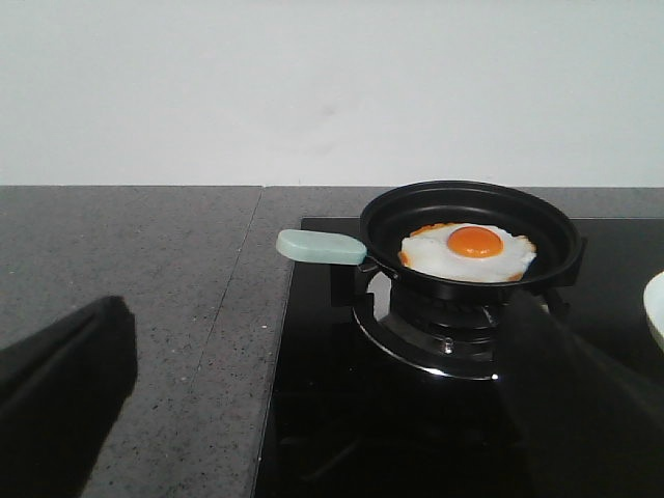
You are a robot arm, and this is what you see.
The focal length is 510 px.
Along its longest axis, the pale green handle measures 0.062 meters.
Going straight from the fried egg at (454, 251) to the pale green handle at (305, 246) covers 0.132 meters.
